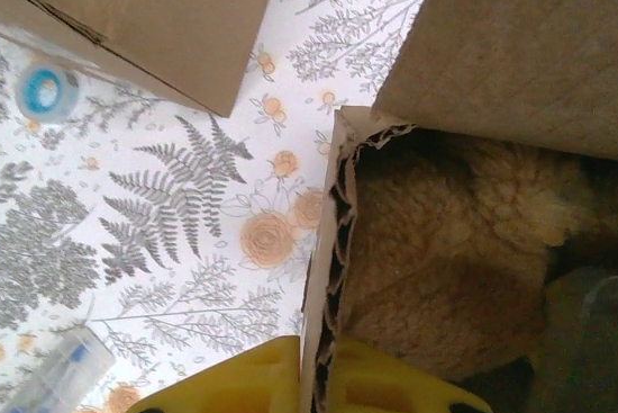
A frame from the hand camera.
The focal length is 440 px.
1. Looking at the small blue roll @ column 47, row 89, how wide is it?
I'd put it at 5.3 cm.
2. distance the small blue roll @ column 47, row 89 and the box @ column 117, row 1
My estimate is 22.4 cm.
